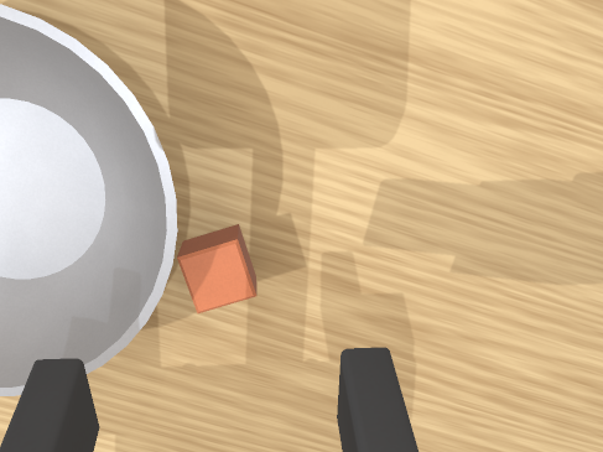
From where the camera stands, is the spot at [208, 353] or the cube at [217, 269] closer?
the cube at [217, 269]
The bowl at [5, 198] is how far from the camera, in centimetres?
19.4 centimetres
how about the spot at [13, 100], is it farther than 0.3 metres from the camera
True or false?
false
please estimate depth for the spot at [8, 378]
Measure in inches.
7.2 inches
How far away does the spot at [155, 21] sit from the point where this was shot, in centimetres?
18.8 centimetres
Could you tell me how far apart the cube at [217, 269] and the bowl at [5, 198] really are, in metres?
0.074 metres
